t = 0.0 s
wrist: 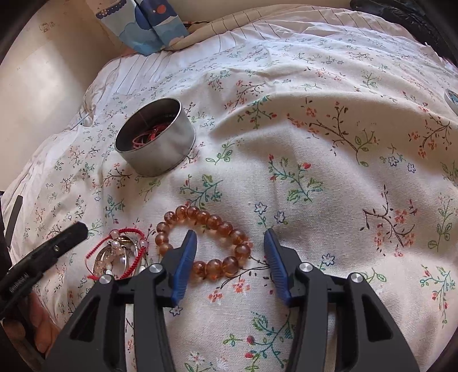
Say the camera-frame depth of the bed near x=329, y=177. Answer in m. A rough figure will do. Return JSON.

{"estimate_m": 0.11}

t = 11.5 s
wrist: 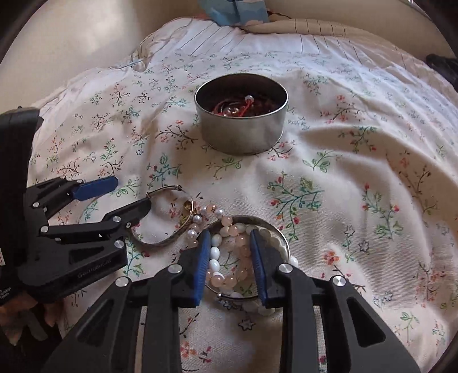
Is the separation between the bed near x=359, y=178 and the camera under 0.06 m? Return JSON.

{"estimate": false}

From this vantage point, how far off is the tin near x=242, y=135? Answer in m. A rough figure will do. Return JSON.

{"estimate_m": 0.16}

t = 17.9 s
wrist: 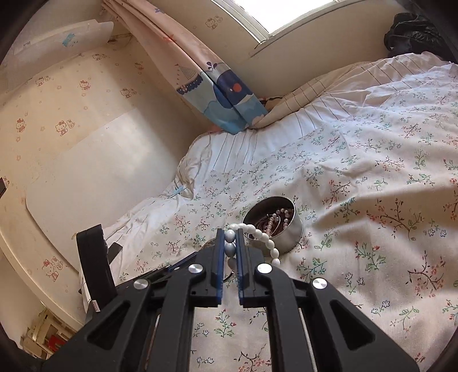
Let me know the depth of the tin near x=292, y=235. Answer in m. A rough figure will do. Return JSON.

{"estimate_m": 0.26}

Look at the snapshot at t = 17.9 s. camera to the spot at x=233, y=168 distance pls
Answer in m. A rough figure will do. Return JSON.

{"estimate_m": 0.76}

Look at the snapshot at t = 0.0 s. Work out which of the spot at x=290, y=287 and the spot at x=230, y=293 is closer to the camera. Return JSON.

{"estimate": "spot at x=290, y=287"}

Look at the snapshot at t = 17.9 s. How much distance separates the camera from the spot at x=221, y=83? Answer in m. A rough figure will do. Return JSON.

{"estimate_m": 0.89}

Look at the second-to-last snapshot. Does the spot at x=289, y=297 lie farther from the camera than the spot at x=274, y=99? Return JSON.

{"estimate": false}

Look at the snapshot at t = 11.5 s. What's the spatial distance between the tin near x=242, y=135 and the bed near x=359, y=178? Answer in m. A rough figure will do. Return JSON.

{"estimate_m": 0.11}

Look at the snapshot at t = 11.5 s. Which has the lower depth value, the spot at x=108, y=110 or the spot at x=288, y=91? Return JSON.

{"estimate": "spot at x=288, y=91"}

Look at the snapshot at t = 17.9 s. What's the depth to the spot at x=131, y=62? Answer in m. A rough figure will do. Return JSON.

{"estimate_m": 0.99}

